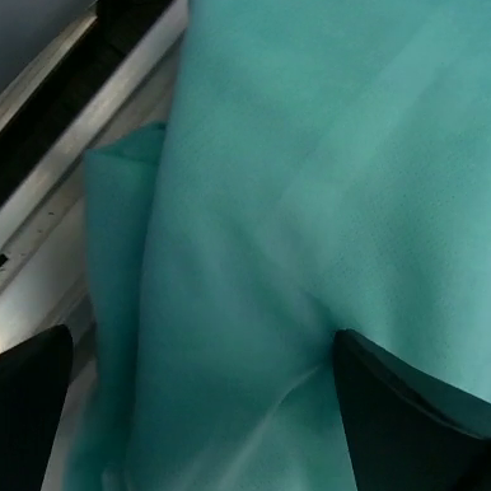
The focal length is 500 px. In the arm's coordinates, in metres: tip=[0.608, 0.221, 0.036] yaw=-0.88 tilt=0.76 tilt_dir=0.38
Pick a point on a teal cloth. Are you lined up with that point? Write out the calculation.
Teal cloth: pixel (350, 157)
Going straight down, the gripper lands at: (204, 331)
Offset right in the image: about 0.037 m
Offset up in the image: about 0.051 m
Image right, in the arm's axes = (cos(yaw), sin(yaw)) = (cos(-0.88), sin(-0.88)) = (0.637, -0.771)
Image up, in the arm's axes = (-sin(yaw), cos(yaw)) = (0.771, 0.637)
Move = offset right * image right + offset up * image up = 0.037 * (0.637, -0.771) + 0.051 * (0.771, 0.637) = (0.063, 0.004) m
Target = tip + move = (0.608, 0.221) + (0.063, 0.004) = (0.671, 0.225) m
Length of the move = sqrt(0.063^2 + 0.004^2) = 0.063 m
Lined up (within 0.02 m)? 0.063 >= 0.02, so no
